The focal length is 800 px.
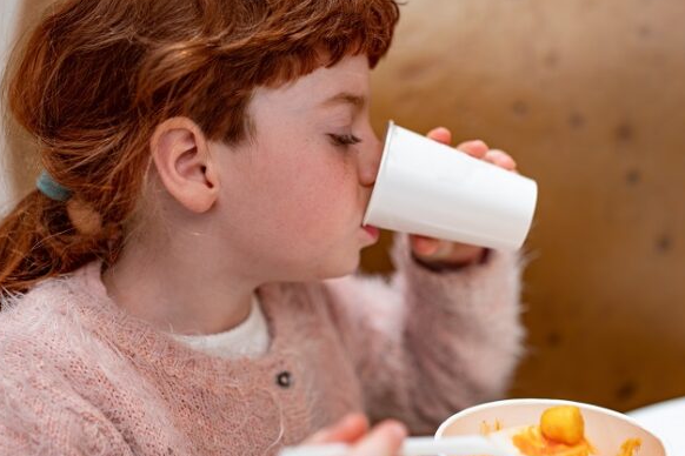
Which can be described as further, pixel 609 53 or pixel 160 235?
pixel 609 53

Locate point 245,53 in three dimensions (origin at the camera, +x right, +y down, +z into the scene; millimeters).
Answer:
(-84, -152, 702)

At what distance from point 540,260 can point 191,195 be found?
1.91ft

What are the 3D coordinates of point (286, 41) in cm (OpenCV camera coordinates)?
(-5, -16, 71)

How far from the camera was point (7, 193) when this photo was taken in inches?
39.2

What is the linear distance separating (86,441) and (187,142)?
276 millimetres

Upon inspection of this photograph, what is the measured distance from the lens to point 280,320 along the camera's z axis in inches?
36.3

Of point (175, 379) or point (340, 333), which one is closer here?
point (175, 379)

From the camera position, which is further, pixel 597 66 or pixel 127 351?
pixel 597 66

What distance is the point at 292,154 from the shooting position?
0.75 m

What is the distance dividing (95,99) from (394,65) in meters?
0.51

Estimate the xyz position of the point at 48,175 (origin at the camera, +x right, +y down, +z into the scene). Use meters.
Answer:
(-0.29, -0.05, 0.79)

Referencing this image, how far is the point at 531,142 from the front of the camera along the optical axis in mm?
1109

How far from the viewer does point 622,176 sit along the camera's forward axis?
3.56 feet

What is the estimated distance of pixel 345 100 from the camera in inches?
30.1

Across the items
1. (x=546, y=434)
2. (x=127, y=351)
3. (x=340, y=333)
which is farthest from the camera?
(x=340, y=333)

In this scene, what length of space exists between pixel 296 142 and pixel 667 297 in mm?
634

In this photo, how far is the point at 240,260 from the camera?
81 centimetres

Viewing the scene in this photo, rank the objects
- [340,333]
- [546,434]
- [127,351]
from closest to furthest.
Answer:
[546,434] → [127,351] → [340,333]

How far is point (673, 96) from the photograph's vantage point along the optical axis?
105 centimetres

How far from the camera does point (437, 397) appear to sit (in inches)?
42.2

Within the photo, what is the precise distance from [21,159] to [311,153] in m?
0.35

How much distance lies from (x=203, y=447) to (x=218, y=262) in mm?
180
